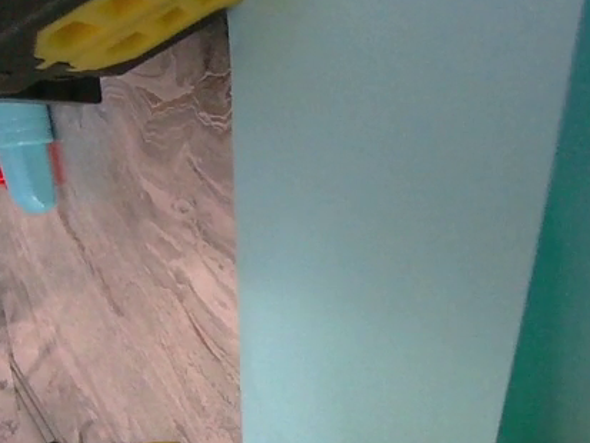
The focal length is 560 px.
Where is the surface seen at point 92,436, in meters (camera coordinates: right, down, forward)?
(-0.136, 0.144, 0.364)

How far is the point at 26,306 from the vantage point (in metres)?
0.488

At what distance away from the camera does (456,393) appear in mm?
90

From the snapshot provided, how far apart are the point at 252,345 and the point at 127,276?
0.106 metres

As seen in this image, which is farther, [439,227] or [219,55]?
[219,55]

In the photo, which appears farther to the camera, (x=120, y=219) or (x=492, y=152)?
(x=120, y=219)

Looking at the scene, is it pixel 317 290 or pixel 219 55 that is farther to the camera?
pixel 219 55

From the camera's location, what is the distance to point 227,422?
7.26 inches

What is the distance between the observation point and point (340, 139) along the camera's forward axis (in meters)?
0.111

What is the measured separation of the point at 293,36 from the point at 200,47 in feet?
0.155

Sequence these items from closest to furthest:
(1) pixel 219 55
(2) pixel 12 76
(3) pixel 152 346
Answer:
(2) pixel 12 76
(1) pixel 219 55
(3) pixel 152 346

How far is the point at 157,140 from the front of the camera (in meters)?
0.192

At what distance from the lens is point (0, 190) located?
19.21 inches

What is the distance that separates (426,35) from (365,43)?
1.5 cm

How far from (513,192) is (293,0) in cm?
6.3

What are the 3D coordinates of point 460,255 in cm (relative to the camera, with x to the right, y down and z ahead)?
(2.7, 0.5, 8.9)

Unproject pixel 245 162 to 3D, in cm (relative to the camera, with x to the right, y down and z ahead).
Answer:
(-1.3, -1.5, 14.6)

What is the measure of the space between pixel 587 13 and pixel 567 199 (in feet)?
0.079

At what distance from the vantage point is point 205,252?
176mm

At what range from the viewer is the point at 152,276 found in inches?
8.59

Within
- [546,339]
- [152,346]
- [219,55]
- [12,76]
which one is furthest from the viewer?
[152,346]

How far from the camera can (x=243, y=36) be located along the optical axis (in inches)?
5.33

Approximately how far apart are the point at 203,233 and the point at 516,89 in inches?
4.53
